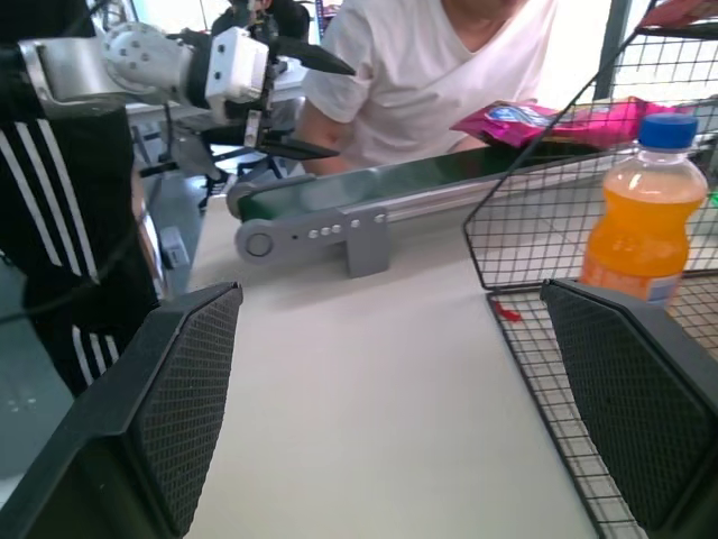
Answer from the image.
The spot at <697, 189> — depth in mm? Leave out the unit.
260

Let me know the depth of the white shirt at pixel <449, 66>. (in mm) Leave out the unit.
784

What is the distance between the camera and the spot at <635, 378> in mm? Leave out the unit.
69

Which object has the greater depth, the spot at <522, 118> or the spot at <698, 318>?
spot at <522, 118>

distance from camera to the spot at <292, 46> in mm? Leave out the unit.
361

